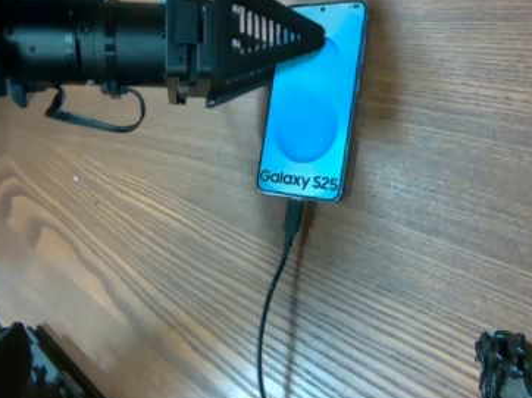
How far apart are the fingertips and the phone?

Approximately 0.270 m.

